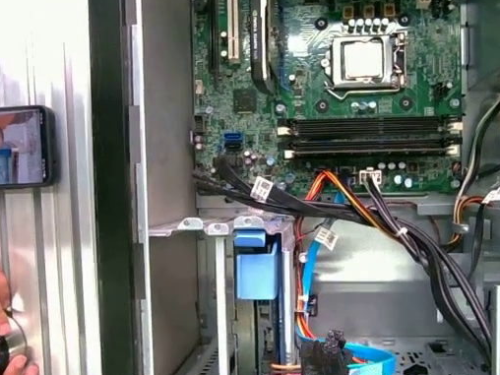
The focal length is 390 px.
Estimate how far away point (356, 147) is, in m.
0.347
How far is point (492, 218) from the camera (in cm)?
29.1
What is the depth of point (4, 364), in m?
0.383
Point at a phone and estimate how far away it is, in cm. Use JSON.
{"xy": [17, 145], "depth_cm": 38.4}
